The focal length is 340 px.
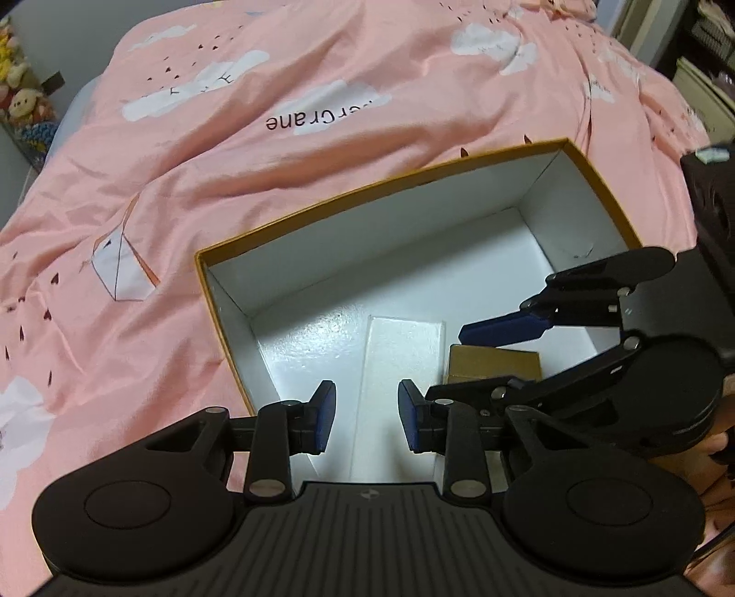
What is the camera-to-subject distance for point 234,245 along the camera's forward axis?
175 mm

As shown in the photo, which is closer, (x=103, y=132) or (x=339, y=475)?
(x=339, y=475)

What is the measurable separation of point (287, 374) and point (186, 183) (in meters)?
0.198

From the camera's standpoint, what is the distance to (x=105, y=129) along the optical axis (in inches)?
11.59

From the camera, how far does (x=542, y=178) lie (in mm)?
276

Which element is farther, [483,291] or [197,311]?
[483,291]

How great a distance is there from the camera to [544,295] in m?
0.179

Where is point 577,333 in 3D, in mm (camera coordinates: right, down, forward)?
(210, 27, 299)

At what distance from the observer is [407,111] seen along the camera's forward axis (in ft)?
1.077

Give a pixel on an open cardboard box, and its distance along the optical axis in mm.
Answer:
(592, 183), 226 mm

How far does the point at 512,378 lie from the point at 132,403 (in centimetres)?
23.7

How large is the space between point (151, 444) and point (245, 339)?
15.6 cm

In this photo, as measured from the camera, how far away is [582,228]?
258 mm

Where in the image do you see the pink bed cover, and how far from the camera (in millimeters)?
(275,160), 292 millimeters

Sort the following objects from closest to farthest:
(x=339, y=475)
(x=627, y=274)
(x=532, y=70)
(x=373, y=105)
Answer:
(x=627, y=274), (x=339, y=475), (x=373, y=105), (x=532, y=70)

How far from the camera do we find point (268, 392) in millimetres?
216

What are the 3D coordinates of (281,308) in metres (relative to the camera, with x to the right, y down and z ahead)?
(-0.071, 0.002, 0.276)

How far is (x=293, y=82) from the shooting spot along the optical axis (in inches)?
13.83

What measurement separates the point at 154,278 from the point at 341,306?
16.2 centimetres

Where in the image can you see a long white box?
(394, 367)
